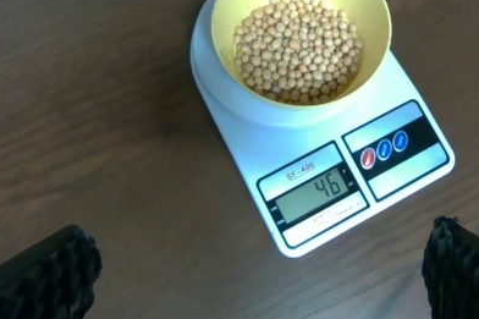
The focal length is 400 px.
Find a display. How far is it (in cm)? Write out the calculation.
Pixel: (325, 187)
Endpoints: (281, 211), (343, 178)
Span in pixels = √((343 − 281)² + (211 − 178)²) = 70 px
Real span ≈ 5.1 cm
Distance from the camera = focal length × real span / span in pixels = 400 × 5.1 / 70 = 29.1 cm
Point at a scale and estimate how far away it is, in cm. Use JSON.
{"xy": [330, 163], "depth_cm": 29.6}
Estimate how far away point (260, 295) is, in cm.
28.7
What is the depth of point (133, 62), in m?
0.345
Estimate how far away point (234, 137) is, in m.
0.299
